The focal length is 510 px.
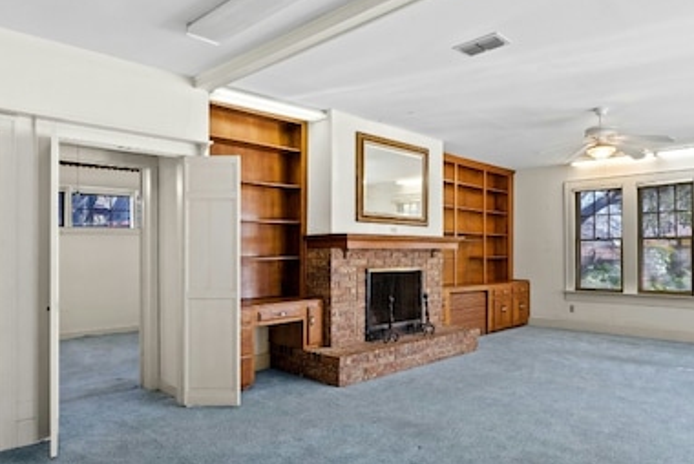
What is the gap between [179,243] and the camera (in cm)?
471

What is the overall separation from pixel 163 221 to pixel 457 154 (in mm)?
4694

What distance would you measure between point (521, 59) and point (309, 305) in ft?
10.5

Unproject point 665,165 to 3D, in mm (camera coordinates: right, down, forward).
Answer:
(4753, -989, 7161)

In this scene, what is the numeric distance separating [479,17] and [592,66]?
136 centimetres

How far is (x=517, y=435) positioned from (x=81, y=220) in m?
7.70

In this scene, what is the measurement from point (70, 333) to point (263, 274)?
13.4ft

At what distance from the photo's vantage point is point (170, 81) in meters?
4.60

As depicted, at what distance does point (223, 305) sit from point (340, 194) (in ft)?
6.30

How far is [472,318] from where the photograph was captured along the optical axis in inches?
304

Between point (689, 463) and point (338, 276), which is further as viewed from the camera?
point (338, 276)

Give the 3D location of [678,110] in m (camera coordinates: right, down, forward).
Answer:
(3.54, -1.29, 5.14)

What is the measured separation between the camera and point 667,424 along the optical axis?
3.59 m

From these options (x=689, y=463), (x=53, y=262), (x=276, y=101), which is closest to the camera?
(x=689, y=463)

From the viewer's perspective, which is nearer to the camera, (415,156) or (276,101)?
(276,101)

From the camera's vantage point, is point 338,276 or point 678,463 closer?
point 678,463

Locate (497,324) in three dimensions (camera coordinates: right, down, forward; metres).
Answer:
(2.49, 1.51, 8.09)

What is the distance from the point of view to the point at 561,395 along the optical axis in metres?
4.42

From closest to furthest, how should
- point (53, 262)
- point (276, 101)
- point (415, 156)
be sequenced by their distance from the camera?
point (53, 262) < point (276, 101) < point (415, 156)

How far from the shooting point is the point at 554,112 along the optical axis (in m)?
5.42

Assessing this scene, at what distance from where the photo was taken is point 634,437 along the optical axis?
3.36 meters

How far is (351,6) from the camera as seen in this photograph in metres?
3.21

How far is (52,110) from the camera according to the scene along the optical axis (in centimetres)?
398
